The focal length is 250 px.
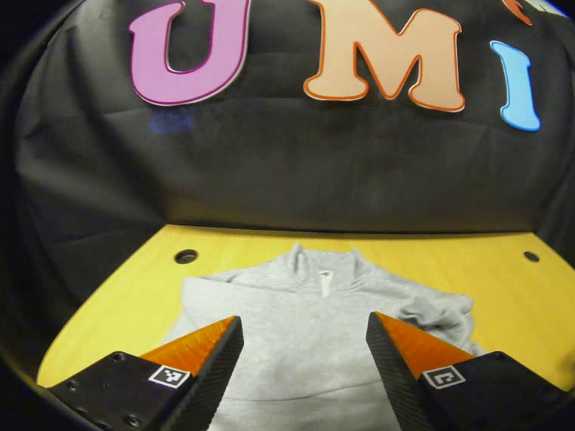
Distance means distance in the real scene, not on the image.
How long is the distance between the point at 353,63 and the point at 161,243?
57.1 cm

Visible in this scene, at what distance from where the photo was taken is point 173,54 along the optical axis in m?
0.321

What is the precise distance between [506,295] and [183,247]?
68.0cm

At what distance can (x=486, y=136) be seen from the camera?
340 mm

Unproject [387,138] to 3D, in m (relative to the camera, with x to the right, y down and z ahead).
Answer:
(0.182, -0.162, 0.395)

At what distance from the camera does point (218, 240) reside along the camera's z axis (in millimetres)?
514

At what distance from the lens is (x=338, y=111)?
0.379 metres

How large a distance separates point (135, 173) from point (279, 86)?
38.7 cm

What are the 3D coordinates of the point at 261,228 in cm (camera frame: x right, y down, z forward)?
(-6.1, 3.4, 54.8)

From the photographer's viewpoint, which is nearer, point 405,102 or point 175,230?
point 405,102

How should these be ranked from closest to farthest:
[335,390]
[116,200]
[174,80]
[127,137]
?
[335,390]
[174,80]
[127,137]
[116,200]

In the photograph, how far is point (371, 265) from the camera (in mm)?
374

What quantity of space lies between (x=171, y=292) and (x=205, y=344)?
0.313 meters

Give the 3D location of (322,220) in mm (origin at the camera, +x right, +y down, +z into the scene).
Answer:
(75, 12, 519)

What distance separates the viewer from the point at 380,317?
0.125 metres

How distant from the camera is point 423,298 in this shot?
0.288 m

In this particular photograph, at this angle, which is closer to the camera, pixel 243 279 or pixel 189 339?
pixel 189 339

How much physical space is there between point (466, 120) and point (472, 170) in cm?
12.0

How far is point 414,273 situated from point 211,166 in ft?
1.512

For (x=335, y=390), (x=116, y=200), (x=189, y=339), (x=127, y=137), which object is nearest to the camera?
(x=189, y=339)

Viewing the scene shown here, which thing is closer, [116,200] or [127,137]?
[127,137]

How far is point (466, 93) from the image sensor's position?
0.301m

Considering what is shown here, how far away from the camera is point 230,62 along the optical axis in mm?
328
